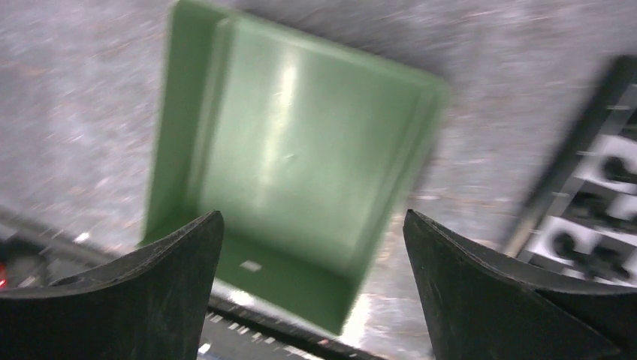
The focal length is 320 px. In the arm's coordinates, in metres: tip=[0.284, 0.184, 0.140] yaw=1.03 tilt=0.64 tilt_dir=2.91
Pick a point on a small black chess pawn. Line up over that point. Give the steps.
Small black chess pawn: at (616, 172)
Going straight down, the gripper lands at: (348, 159)
Error right in the picture ≈ 0.180 m
Error up in the picture ≈ 0.003 m
Picture right, in the arm's axes = (cos(yaw), sin(yaw)) = (cos(1.03), sin(1.03)) = (0.515, 0.857)
Picture up, in the arm's axes = (-sin(yaw), cos(yaw)) = (-0.857, 0.515)
Move = error right · picture right + error up · picture up = 0.180 · (0.515, 0.857) + 0.003 · (-0.857, 0.515) = (0.090, 0.156) m
New position = tip + move = (0.284, 0.184) + (0.090, 0.156) = (0.374, 0.340) m
Distance to move = √(0.090² + 0.156²) = 0.180 m
Lined up already (within 0.02 m)? 0.180 ≥ 0.02, so no
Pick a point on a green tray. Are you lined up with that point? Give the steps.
Green tray: at (299, 124)
Going straight down, the gripper lands at: (348, 159)
Error right in the picture ≈ -0.041 m
Error up in the picture ≈ 0.029 m
Picture right, in the arm's axes = (cos(yaw), sin(yaw)) = (cos(1.03), sin(1.03)) = (0.515, 0.857)
Picture up, in the arm's axes = (-sin(yaw), cos(yaw)) = (-0.857, 0.515)
Move = error right · picture right + error up · picture up = -0.041 · (0.515, 0.857) + 0.029 · (-0.857, 0.515) = (-0.046, -0.020) m
New position = tip + move = (0.284, 0.184) + (-0.046, -0.020) = (0.238, 0.164) m
Distance to move = √((-0.046)² + (-0.020)²) = 0.050 m
Lined up (within 0.02 m)? 0.050 ≥ 0.02, so no
